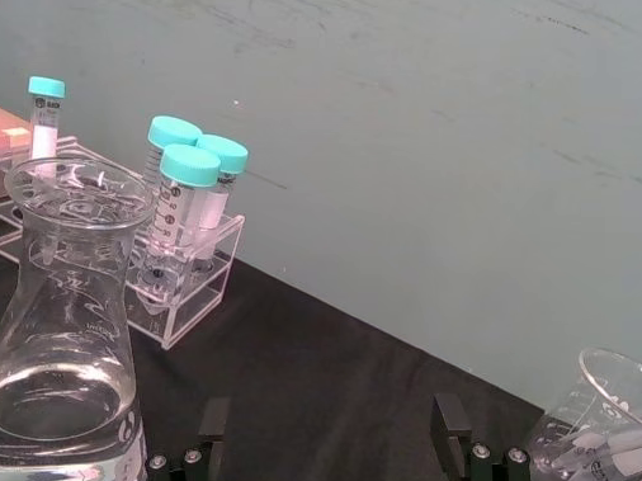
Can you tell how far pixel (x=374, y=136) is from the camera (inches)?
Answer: About 26 inches
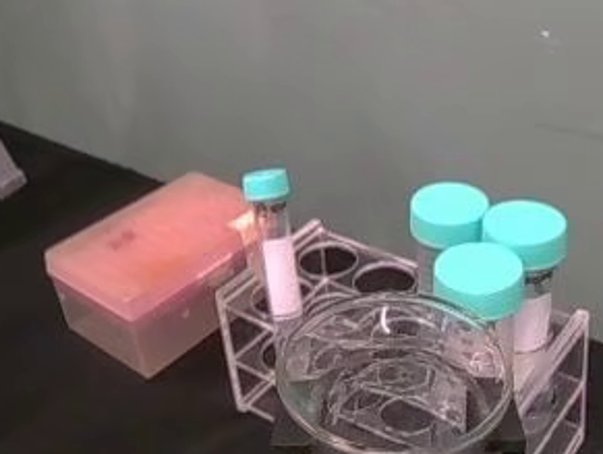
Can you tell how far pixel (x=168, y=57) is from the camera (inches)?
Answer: About 41 inches
